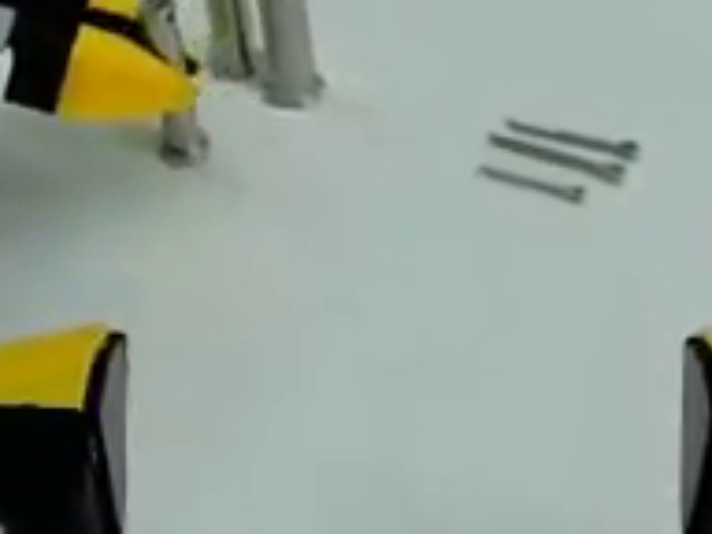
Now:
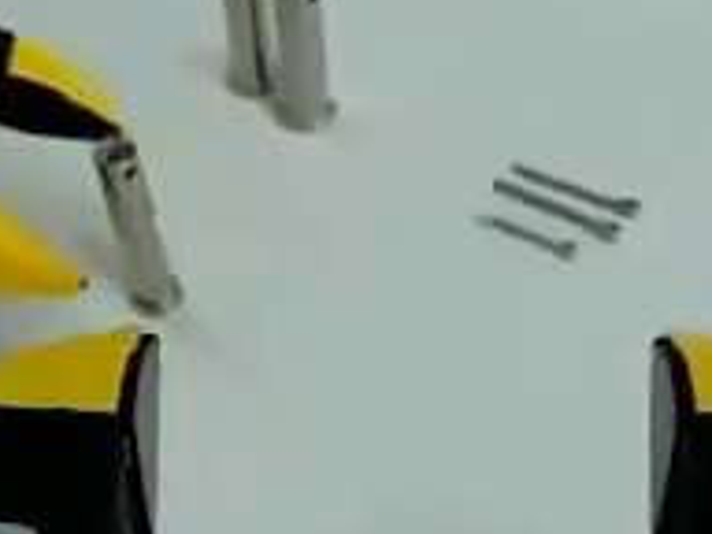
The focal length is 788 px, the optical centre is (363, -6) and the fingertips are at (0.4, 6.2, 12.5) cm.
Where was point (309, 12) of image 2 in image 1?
out of view
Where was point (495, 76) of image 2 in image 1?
[477, 40]
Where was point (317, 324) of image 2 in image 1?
[323, 289]
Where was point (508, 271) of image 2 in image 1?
[509, 221]
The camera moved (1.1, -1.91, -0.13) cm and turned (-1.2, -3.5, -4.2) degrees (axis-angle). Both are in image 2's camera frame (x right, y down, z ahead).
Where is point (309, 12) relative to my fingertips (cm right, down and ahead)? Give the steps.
Same point in image 1: out of view, so can't triangulate
Estimated depth ≈ 30.1 cm
Right of the camera = (x - centre x) · depth / focal length = (309 - 363) · 30.1 / 788 = -2.1 cm
Down from the camera = (y - centre y) · depth / focal length = (12 - (-6)) · 30.1 / 788 = 0.7 cm
Offset = (right, down, depth) - fingertips = (-2.1, 0.7, 30.1) - (0.4, 6.2, 12.5) = (-2.5, -5.5, 17.6) cm
Between the fingers? no
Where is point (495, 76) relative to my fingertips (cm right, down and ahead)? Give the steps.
Same point in image 1: (477, 40)
Lens distortion: small
Corrected for the turn = (477, 40) rotated by (1.2, 3.5, 4.2) degrees = (523, 34)
Disparity in y = 34 - 76 = -42 px
Pixels from centre = 34 - (-6) = 40 px
Depth = (focal length · move down - pixels from centre · move ahead) / disparity = (788 · (-1.91) - 40 · (-0.13)) / (-42) = (-1505.08 - (-5.2)) / (-42) = -1499.88 / (-42) = 35.7 cm
Right of the camera = (x - centre x) · depth / focal length = (495 - 363) · 35.7 / 788 = 6.0 cm
Down from the camera = (y - centre y) · depth / focal length = (76 - (-6)) · 35.7 / 788 = 3.7 cm
Offset = (right, down, depth) - fingertips = (6.0, 3.7, 35.7) - (0.4, 6.2, 12.5) = (5.6, -2.5, 23.2) cm
Between the fingers? no
